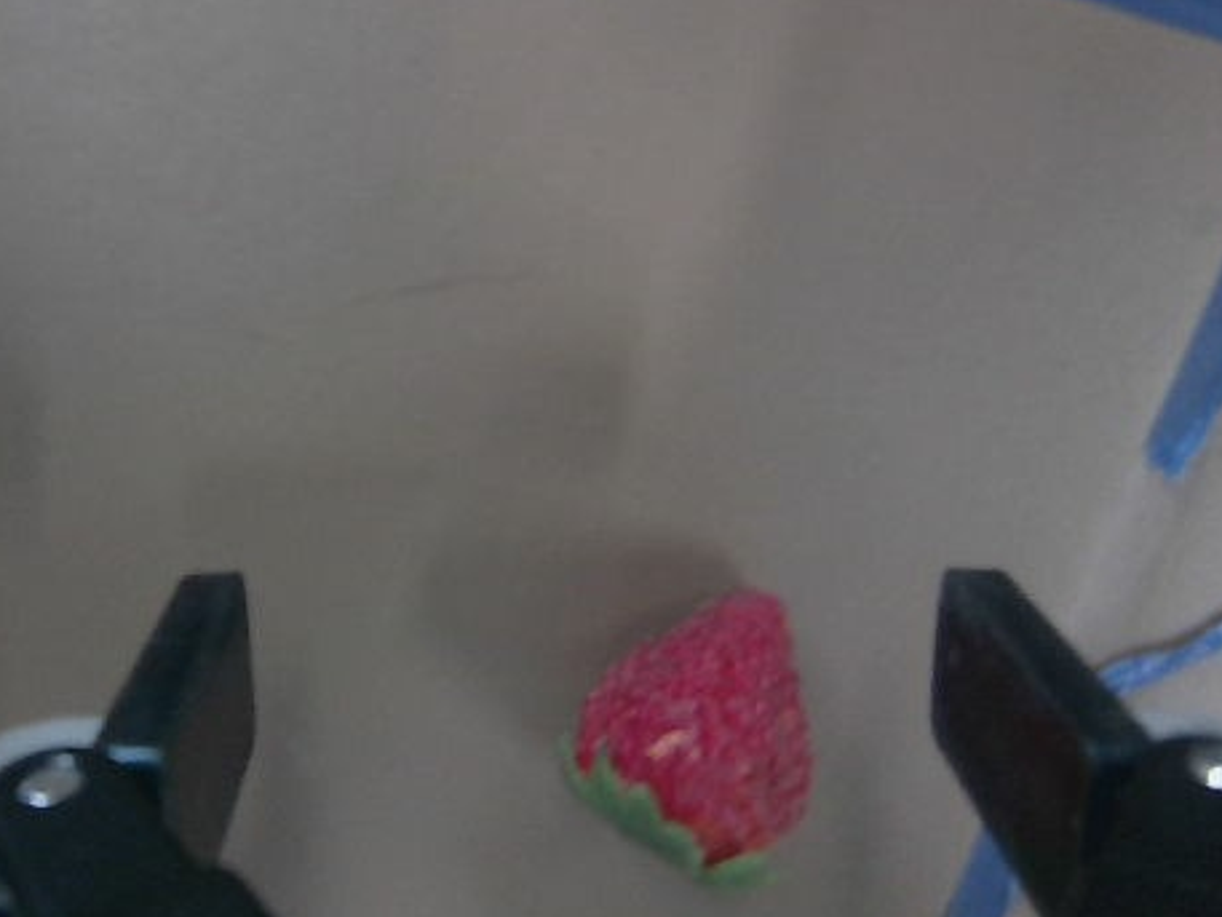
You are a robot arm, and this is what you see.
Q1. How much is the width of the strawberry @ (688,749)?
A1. 1.1 inches

